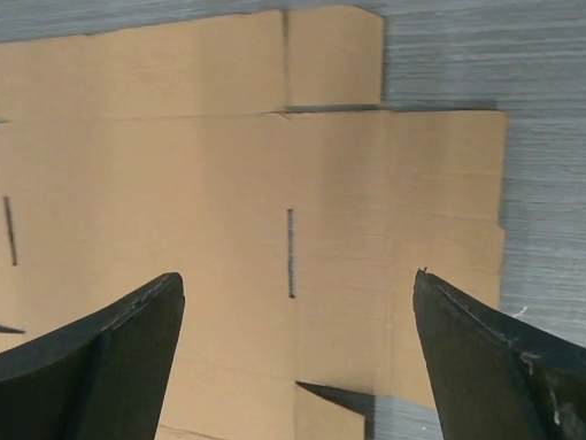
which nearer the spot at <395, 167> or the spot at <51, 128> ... The spot at <395, 167>
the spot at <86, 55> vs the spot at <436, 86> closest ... The spot at <436, 86>
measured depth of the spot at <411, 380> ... 11 inches
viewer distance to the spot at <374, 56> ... 10 inches
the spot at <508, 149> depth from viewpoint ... 9 inches
